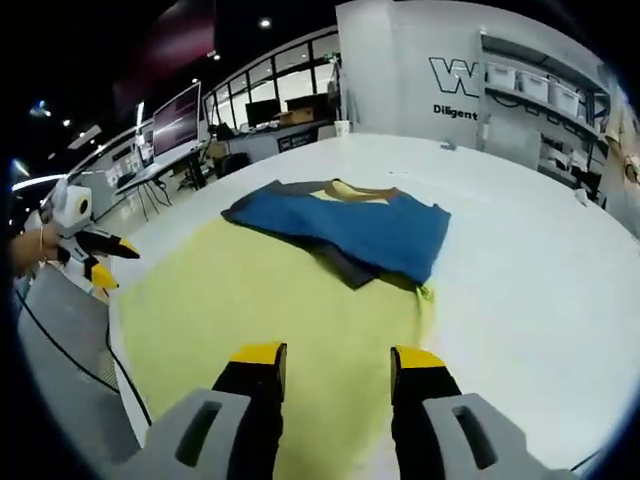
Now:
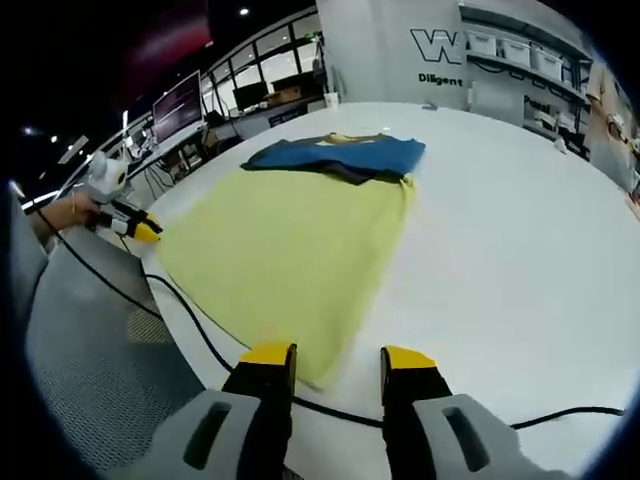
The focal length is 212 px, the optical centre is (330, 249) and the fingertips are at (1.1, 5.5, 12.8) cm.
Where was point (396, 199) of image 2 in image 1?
[408, 319]
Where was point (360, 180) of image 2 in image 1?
[360, 282]
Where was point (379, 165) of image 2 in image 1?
[390, 260]
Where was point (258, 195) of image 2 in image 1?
[233, 265]
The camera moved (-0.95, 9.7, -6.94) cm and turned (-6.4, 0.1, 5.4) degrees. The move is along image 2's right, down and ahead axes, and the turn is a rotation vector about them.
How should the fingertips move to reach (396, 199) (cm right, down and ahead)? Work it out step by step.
Match in image 1: (408, 319)
Lens distortion: too large to triangulate
Depth by eye ≈ 23.0 cm
Right of the camera ≈ 7.5 cm
Down from the camera ≈ -5.8 cm
From the fingertips = (right, down, depth) − fingertips = (7.5, -5.8, 23.0) − (1.1, 5.5, 12.8) = (6.4, -11.3, 10.2) cm
Would closing now pinch that exact spot? no
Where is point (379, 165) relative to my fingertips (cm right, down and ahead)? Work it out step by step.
Match in image 1: (390, 260)
Lens distortion: too large to triangulate
Depth by eye ≈ 27.1 cm
Right of the camera ≈ 6.7 cm
Down from the camera ≈ -11.7 cm
From the fingertips = (right, down, depth) − fingertips = (6.7, -11.7, 27.1) − (1.1, 5.5, 12.8) = (5.6, -17.2, 14.3) cm
Would closing now pinch that exact spot? no
